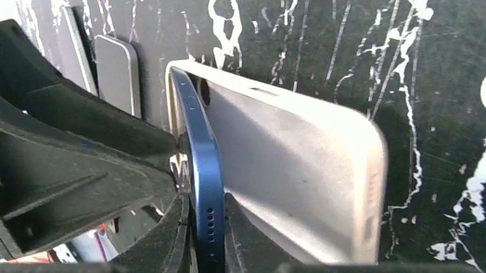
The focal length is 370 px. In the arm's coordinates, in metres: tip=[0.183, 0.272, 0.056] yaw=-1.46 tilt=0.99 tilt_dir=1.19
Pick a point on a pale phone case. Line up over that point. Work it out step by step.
Pale phone case: at (303, 179)
Spot straight below the gripper: (279, 173)
Offset right in the picture: about 0.015 m
Offset up in the picture: about 0.004 m
Picture right, in the arm's axes = (cos(yaw), sin(yaw)) = (cos(-1.46), sin(-1.46)) = (0.111, -0.994)
Picture up, in the arm's axes = (-sin(yaw), cos(yaw)) = (0.994, 0.111)
Move = offset right * picture right + offset up * picture up = 0.015 * (0.111, -0.994) + 0.004 * (0.994, 0.111) = (0.006, -0.014) m
New position = tip + move = (0.183, 0.272) + (0.006, -0.014) = (0.189, 0.258) m
Length of the move = sqrt(0.006^2 + (-0.014)^2) = 0.015 m
Lined up to begin with (within 0.02 m)? 0.015 < 0.02, so yes
